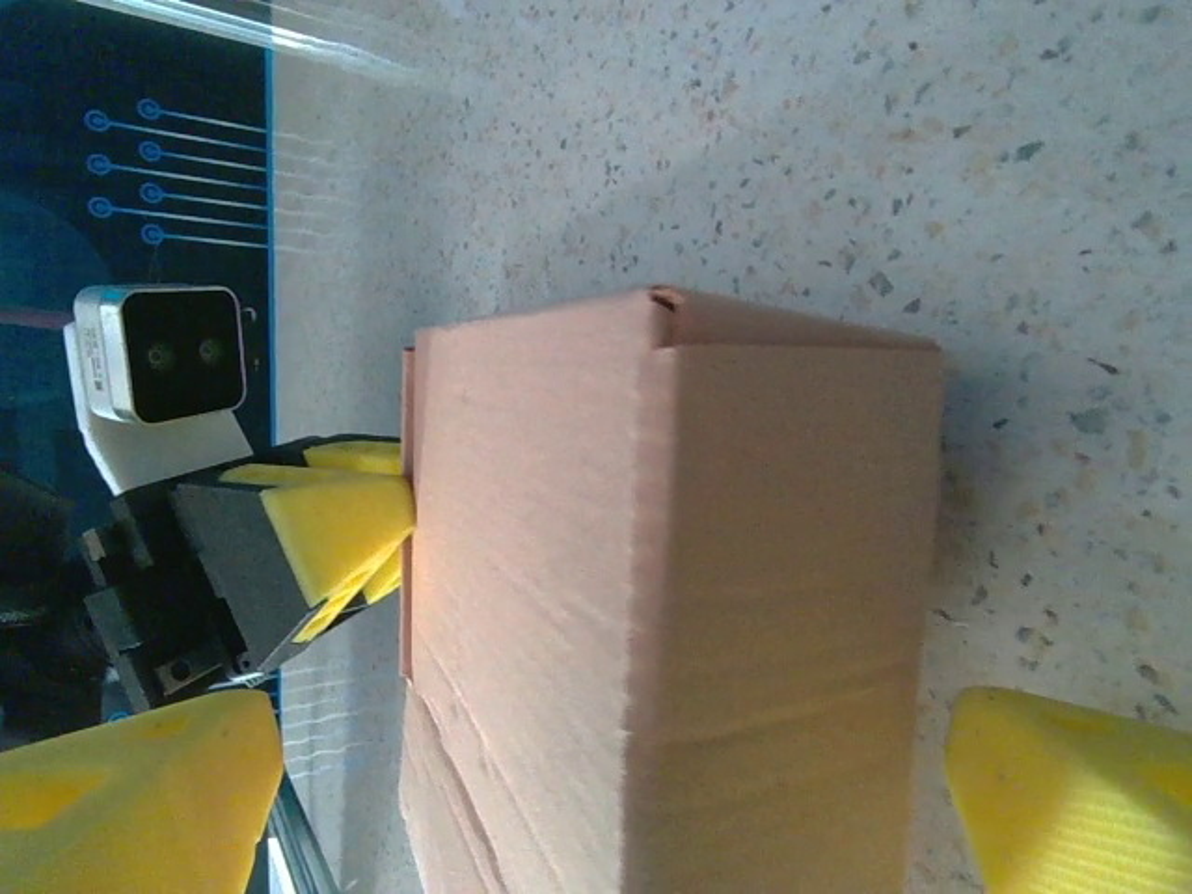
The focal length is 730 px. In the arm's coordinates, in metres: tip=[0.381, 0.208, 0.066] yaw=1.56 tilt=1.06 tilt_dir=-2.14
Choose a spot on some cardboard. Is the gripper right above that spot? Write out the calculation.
Cardboard: pixel (667, 568)
Spot straight below the gripper: (609, 725)
Error right in the picture ≈ 0.020 m
Error up in the picture ≈ 0.022 m
Picture right, in the arm's axes = (cos(yaw), sin(yaw)) = (cos(1.56), sin(1.56)) = (0.011, 1.000)
Picture up, in the arm's axes = (-sin(yaw), cos(yaw)) = (-1.000, 0.011)
Move = error right × picture right + error up × picture up = 0.020 × (0.011, 1.000) + 0.022 × (-1.000, 0.011) = (-0.022, 0.020) m
Goal = tip + move = (0.381, 0.208) + (-0.022, 0.020) = (0.359, 0.228) m
Length of the move = √((-0.022)² + 0.020²) = 0.030 m
Lined up (within 0.02 m)? 0.030 ≥ 0.02, so no
